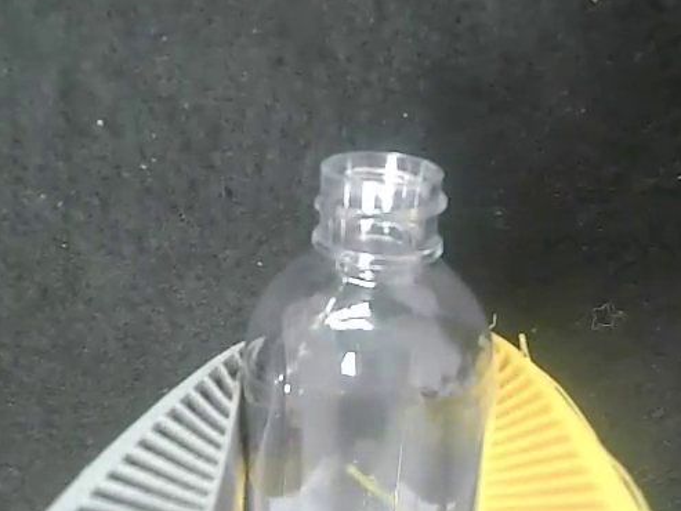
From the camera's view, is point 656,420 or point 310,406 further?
point 656,420

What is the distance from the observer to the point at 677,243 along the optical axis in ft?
0.430

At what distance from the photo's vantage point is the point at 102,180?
0.444ft

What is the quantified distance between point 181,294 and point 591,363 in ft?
0.314

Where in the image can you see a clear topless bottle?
[372, 399]

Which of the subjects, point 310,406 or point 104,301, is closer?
point 310,406

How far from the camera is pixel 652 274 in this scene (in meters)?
0.134

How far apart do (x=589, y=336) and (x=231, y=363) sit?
3.16 inches

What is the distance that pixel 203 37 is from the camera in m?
0.123

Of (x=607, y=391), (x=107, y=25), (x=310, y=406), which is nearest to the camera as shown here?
(x=310, y=406)

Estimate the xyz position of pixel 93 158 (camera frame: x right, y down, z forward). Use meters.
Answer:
(-0.052, -0.020, 0.134)

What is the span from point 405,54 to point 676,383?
97 mm

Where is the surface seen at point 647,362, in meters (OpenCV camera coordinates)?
(0.070, 0.025, 0.142)

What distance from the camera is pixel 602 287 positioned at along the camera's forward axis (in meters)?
0.136

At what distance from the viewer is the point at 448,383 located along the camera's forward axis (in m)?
0.101

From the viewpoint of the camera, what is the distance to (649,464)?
15.3 cm

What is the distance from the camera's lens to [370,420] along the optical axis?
0.100 meters

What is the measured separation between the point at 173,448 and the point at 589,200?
9.3 cm
